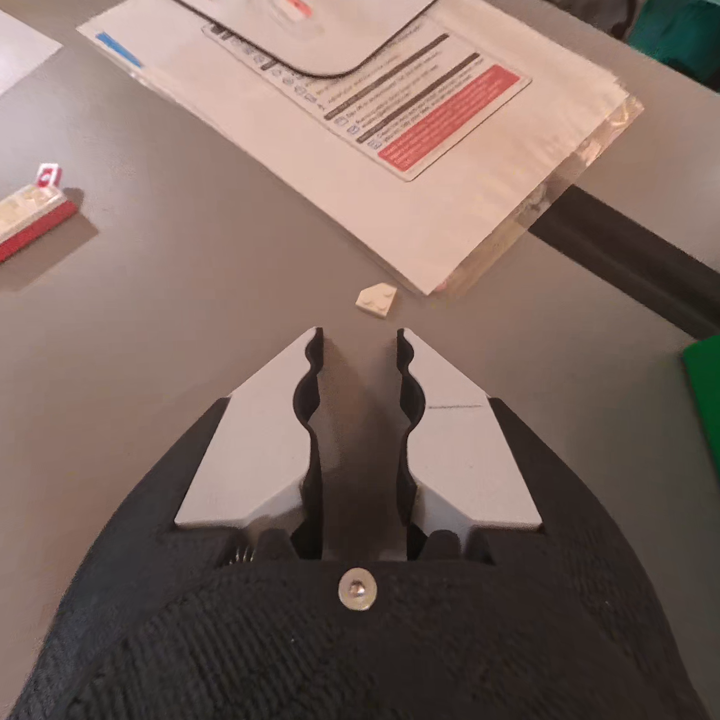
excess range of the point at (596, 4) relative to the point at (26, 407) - 55.0 inches
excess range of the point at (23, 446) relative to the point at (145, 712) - 3.7 inches
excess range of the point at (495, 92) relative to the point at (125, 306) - 2.2 inches
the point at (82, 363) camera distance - 5.7 inches
